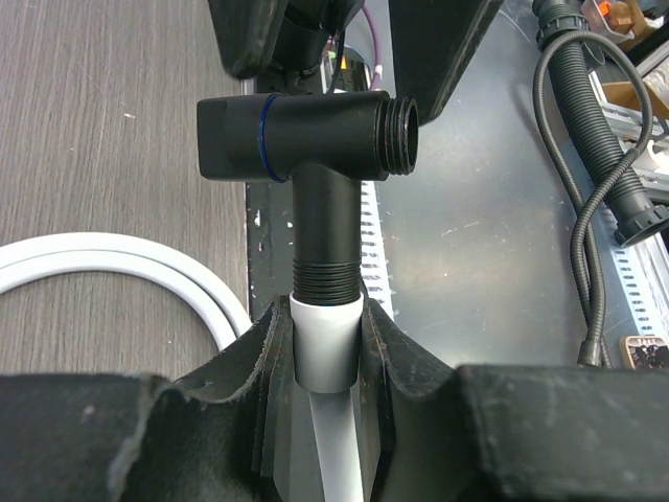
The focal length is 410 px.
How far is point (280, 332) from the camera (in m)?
0.11
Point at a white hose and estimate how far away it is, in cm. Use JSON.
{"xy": [28, 260], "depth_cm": 26.6}
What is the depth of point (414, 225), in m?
0.41
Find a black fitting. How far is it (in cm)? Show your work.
Location: (254, 138)
Endpoints: (199, 139), (417, 134)
Span in the image = √((417 − 199)² + (139 − 134)²) = 218 px
True span ≈ 6.3 cm
Distance from the camera = focal length × true span ÷ span in the image = 410 × 6.3 ÷ 218 = 11.8 cm
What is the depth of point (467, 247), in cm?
42.9
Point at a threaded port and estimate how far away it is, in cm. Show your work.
Location: (398, 114)
Endpoints: (397, 99), (397, 174)
Span in the image = 174 − 99 = 75 px
True span ≈ 1.9 cm
Distance from the camera = focal length × true span ÷ span in the image = 410 × 1.9 ÷ 75 = 10.4 cm
